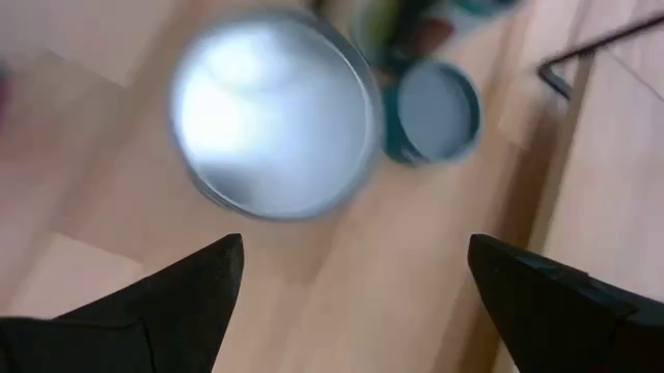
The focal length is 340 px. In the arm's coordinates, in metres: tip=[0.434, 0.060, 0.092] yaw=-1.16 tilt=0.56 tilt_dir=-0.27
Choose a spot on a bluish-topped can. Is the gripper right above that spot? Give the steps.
Bluish-topped can: at (436, 108)
Where the gripper would land: (284, 229)
Error right in the picture ≈ 0.089 m
Error up in the picture ≈ 0.076 m
Picture right, in the arm's axes = (cos(yaw), sin(yaw)) = (cos(-1.16), sin(-1.16)) = (0.399, -0.917)
Picture up, in the arm's axes = (-sin(yaw), cos(yaw)) = (0.917, 0.399)
Move = error right * picture right + error up * picture up = 0.089 * (0.399, -0.917) + 0.076 * (0.917, 0.399) = (0.105, -0.051) m
New position = tip + move = (0.434, 0.060) + (0.105, -0.051) = (0.539, 0.009) m
Length of the move = sqrt(0.105^2 + (-0.051)^2) = 0.117 m
Lined up (within 0.02 m)? 0.117 >= 0.02, so no
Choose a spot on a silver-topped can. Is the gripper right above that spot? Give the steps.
Silver-topped can: at (272, 114)
Where the gripper would land: (284, 229)
Error right in the picture ≈ -0.027 m
Error up in the picture ≈ 0.044 m
Picture right, in the arm's axes = (cos(yaw), sin(yaw)) = (cos(-1.16), sin(-1.16)) = (0.399, -0.917)
Picture up, in the arm's axes = (-sin(yaw), cos(yaw)) = (0.917, 0.399)
Move = error right * picture right + error up * picture up = -0.027 * (0.399, -0.917) + 0.044 * (0.917, 0.399) = (0.030, 0.042) m
New position = tip + move = (0.434, 0.060) + (0.030, 0.042) = (0.464, 0.102) m
Length of the move = sqrt(0.030^2 + 0.042^2) = 0.052 m
Lined up (within 0.02 m)? 0.052 >= 0.02, so no
